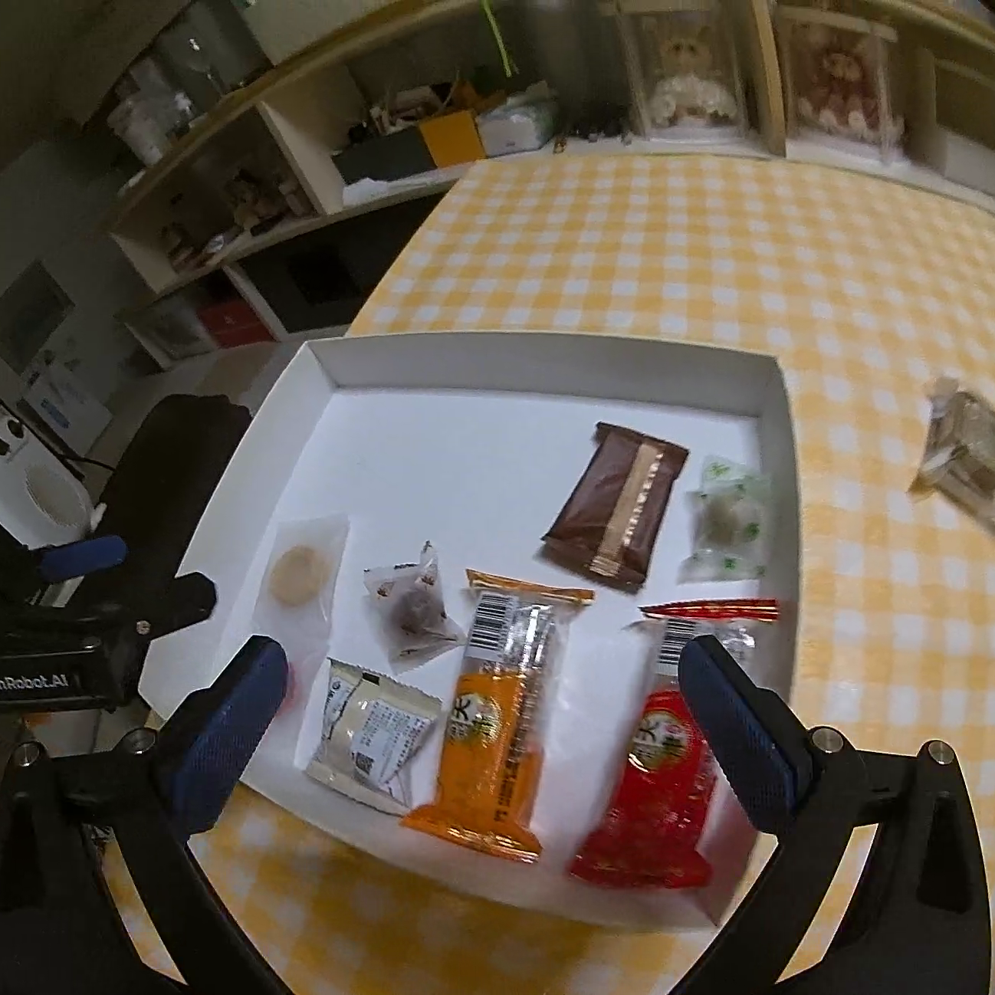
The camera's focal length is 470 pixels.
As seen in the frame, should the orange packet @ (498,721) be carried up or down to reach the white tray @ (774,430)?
up
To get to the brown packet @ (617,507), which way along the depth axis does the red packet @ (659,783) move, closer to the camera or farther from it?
farther
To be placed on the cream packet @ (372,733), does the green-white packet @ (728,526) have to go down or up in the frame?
down
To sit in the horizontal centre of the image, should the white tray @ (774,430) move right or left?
left
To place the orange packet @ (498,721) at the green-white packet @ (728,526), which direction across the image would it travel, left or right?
right
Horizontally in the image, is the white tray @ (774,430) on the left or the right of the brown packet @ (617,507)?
right
